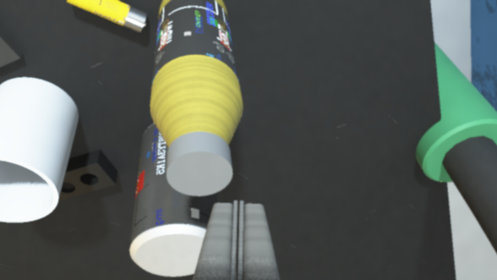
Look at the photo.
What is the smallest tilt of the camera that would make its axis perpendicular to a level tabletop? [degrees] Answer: 43
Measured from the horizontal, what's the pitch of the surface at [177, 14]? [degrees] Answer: 90
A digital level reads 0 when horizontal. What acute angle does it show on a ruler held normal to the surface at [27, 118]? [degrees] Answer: 1
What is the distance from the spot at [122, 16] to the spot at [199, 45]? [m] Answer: 0.086
